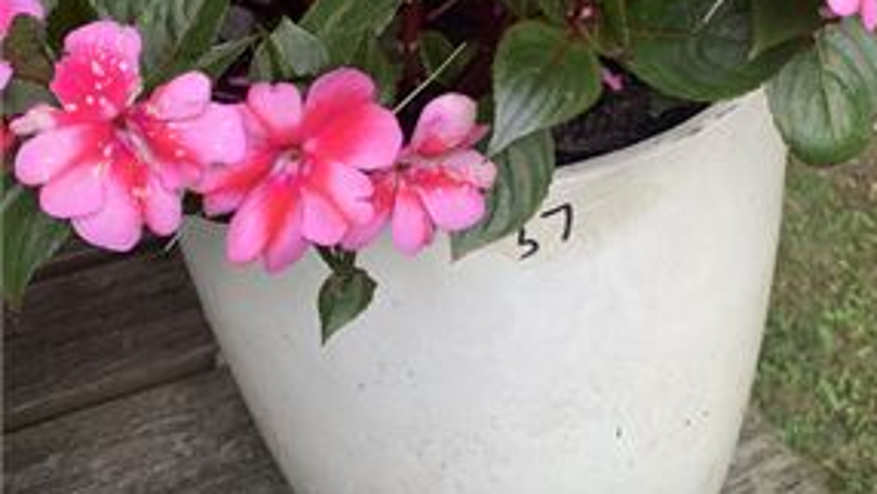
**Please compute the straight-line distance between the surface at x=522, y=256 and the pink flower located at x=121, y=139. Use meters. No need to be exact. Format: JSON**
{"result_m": 0.25}

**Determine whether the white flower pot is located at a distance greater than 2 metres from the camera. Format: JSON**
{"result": false}

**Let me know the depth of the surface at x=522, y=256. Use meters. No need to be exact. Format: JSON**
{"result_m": 1.07}

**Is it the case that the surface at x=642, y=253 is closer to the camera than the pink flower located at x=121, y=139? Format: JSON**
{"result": false}

